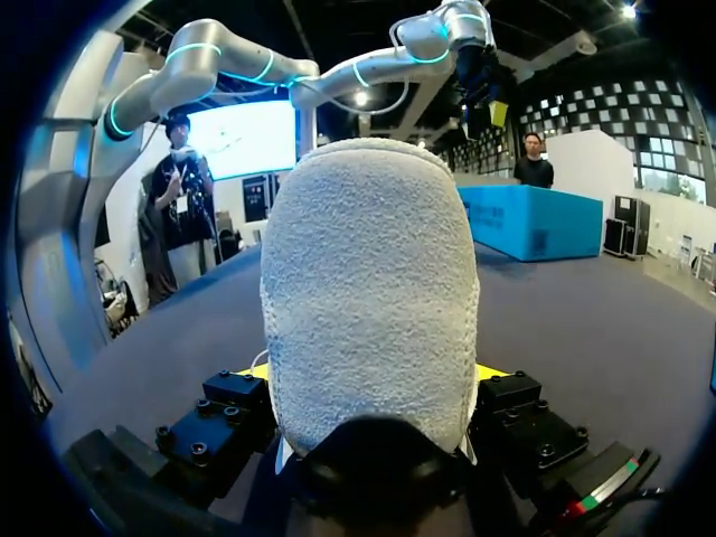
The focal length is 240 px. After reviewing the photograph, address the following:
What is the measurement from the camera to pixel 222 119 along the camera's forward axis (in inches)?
51.58

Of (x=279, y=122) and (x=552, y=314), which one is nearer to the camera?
(x=552, y=314)

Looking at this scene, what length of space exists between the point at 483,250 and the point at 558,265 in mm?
170

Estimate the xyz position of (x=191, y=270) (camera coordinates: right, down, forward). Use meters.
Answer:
(-1.122, -0.029, 1.138)

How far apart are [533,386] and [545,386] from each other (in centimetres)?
8.6

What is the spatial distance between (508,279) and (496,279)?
0.80 inches

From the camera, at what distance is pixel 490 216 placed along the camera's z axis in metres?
0.47

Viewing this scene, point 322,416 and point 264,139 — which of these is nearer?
point 322,416

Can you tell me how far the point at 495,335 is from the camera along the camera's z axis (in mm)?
182

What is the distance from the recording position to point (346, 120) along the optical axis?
223.87 inches

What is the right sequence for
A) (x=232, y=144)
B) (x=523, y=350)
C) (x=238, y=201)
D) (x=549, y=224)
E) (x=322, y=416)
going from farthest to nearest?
(x=238, y=201) > (x=232, y=144) > (x=549, y=224) > (x=523, y=350) > (x=322, y=416)

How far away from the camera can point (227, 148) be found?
1.42 m

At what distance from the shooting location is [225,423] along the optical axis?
0.167 feet

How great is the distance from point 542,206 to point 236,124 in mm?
2067

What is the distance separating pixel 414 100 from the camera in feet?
16.27

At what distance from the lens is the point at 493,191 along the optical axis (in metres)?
0.44

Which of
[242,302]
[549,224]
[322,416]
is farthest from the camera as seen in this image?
[549,224]

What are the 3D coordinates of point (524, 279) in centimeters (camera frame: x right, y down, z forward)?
(22.4, 0.6, 30.0)

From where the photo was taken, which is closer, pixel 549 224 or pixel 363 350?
pixel 363 350

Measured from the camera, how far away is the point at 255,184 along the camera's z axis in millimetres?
4184

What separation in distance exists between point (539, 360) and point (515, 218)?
33.1 centimetres

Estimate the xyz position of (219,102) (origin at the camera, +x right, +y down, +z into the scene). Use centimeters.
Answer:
(-128.3, -144.0, 124.2)

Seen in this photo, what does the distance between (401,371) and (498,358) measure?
14.1cm
